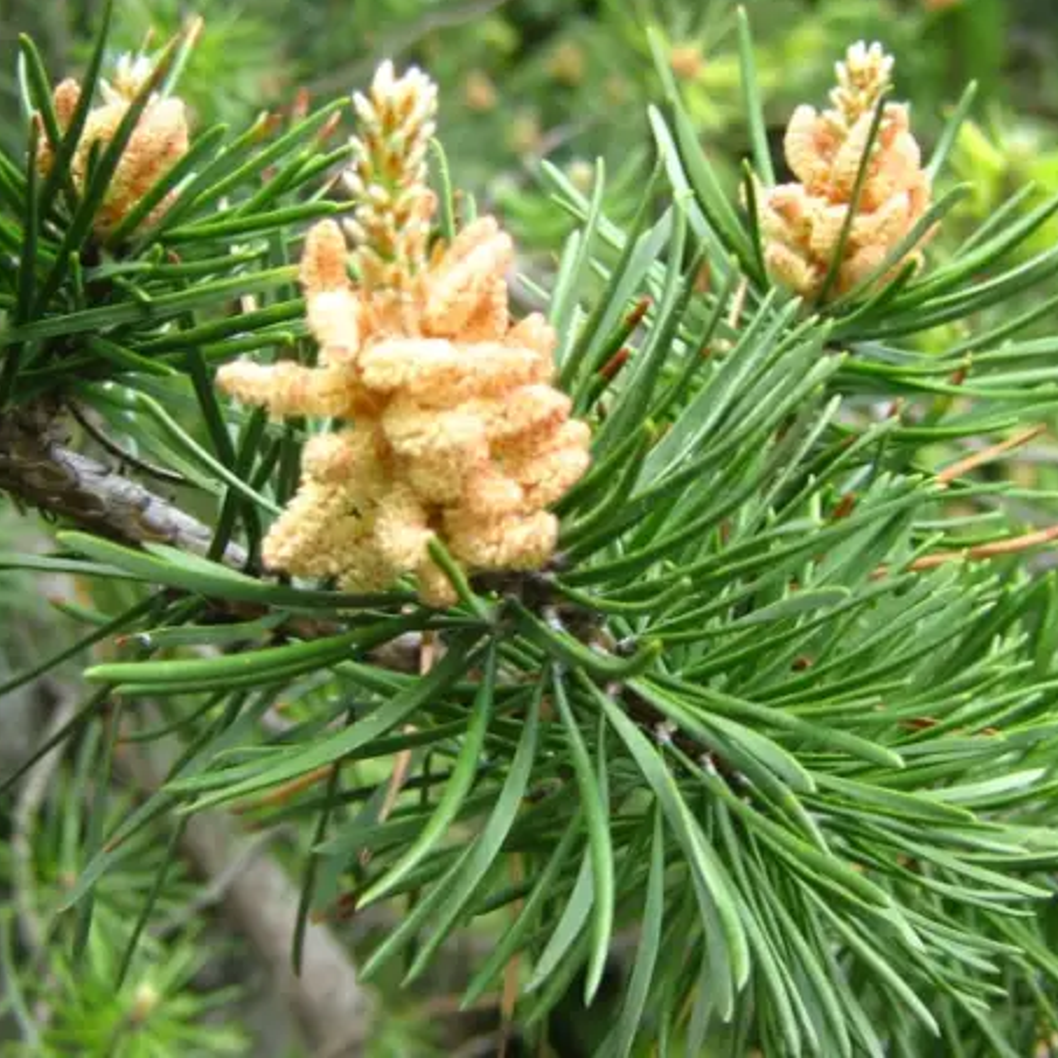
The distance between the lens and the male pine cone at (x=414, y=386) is 22.9 centimetres.
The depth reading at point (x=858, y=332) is 28.8 centimetres.
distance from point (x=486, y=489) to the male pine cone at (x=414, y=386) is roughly 1.3 centimetres
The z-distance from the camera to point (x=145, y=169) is 26.3 centimetres.
